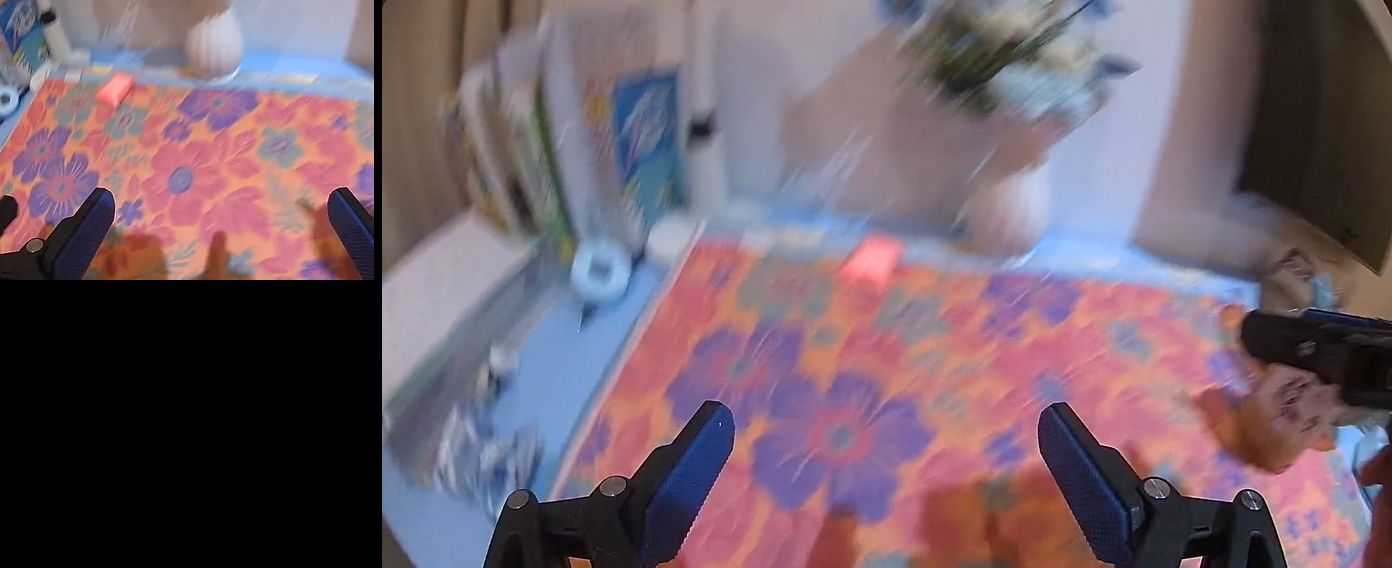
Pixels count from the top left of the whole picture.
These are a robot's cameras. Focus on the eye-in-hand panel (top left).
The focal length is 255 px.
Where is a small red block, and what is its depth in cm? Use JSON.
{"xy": [115, 88], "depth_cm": 37.5}
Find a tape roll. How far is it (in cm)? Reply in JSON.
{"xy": [4, 99], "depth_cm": 38.8}
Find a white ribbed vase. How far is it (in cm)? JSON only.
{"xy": [214, 43], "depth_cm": 35.4}
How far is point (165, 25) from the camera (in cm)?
47.5
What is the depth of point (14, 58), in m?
0.41
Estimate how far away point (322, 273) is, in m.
0.20
